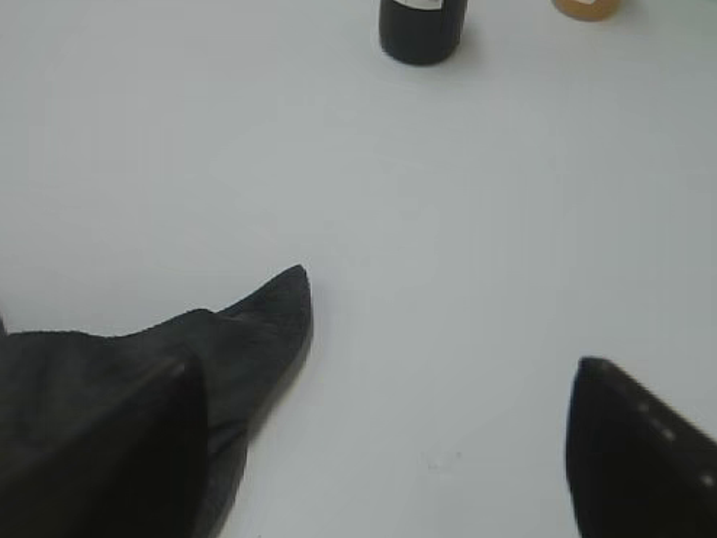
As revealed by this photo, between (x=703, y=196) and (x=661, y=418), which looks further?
(x=703, y=196)

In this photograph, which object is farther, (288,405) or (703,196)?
(703,196)

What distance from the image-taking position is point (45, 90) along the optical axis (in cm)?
41.8

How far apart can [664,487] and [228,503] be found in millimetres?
234

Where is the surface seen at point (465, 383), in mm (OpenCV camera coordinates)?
(49, 53, 331)

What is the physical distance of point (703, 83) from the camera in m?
0.48

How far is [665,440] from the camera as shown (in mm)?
90

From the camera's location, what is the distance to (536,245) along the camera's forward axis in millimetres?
383

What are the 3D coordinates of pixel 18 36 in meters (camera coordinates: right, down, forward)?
(-0.211, -0.145, 0.443)

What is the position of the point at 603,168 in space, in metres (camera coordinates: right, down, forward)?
(0.147, -0.060, 0.424)

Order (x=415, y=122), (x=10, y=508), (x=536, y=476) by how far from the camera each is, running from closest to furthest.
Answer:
1. (x=10, y=508)
2. (x=536, y=476)
3. (x=415, y=122)

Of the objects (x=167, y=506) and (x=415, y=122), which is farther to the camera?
(x=415, y=122)

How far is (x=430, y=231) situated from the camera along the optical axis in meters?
0.38

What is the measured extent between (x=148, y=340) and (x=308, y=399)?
0.07 m

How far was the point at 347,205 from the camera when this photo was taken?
38.8 centimetres

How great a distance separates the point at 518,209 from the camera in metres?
0.40

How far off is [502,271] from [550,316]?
0.03m

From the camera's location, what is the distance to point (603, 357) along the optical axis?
1.133ft

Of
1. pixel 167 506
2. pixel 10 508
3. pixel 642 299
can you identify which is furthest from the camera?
pixel 642 299

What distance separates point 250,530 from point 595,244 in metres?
0.23

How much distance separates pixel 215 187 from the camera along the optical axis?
38.7 cm

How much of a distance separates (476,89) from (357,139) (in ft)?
0.31

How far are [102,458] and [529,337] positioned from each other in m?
0.28
